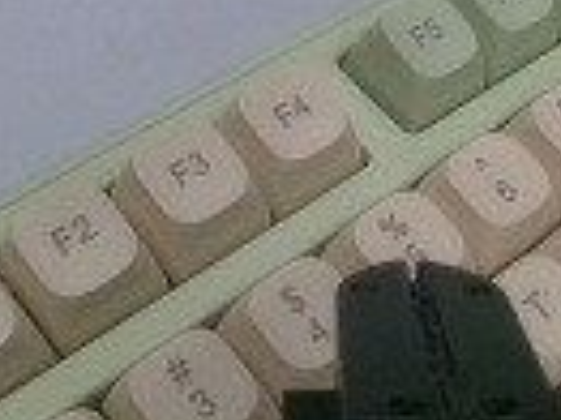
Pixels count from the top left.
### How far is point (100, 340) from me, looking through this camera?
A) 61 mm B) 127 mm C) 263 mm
B

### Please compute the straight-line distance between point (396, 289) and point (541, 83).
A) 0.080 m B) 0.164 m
A

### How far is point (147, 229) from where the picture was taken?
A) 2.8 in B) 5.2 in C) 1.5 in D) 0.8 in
B

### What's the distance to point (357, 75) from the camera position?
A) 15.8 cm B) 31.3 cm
A

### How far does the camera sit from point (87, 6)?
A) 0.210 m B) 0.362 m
A

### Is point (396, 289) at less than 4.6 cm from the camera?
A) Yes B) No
B

